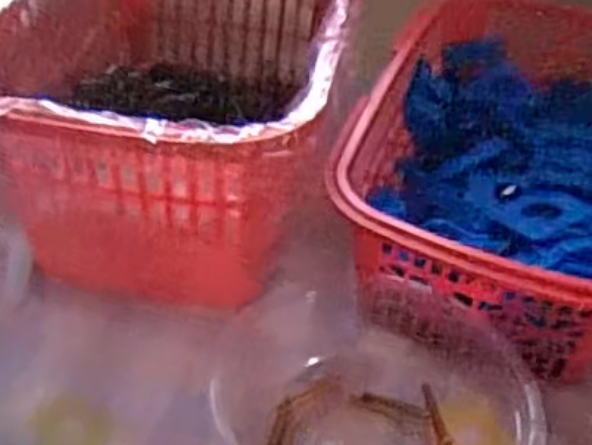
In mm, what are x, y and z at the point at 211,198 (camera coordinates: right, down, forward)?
(-33, -10, 344)

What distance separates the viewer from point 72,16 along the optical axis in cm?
43.8

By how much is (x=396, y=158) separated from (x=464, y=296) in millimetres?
109

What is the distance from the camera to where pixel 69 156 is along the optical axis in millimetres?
334

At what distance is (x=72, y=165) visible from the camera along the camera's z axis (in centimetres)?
33.9

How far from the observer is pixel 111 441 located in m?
0.346

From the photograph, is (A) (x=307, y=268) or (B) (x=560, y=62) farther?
(B) (x=560, y=62)

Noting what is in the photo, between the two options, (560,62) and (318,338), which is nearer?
(318,338)

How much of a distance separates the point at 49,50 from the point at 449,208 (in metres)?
0.206

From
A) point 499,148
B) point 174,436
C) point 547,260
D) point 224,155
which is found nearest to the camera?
point 224,155

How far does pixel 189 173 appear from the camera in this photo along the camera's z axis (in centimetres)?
33.4

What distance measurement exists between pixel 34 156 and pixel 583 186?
25.8 centimetres

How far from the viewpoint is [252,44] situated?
0.519m

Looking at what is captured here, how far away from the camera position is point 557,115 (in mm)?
460

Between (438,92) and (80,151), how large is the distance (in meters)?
0.213

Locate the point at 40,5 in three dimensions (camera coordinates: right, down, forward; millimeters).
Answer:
(-119, -101, 403)

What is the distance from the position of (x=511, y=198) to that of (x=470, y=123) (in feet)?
0.164

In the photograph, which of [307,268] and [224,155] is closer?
[224,155]

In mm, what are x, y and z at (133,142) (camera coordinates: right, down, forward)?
(-58, -29, 312)

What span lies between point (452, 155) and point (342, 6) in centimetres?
10.4

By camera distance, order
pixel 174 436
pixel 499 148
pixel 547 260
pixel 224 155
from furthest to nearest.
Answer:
pixel 499 148
pixel 547 260
pixel 174 436
pixel 224 155

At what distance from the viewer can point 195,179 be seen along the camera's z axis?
1.102 feet

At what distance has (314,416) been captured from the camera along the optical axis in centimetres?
35.4
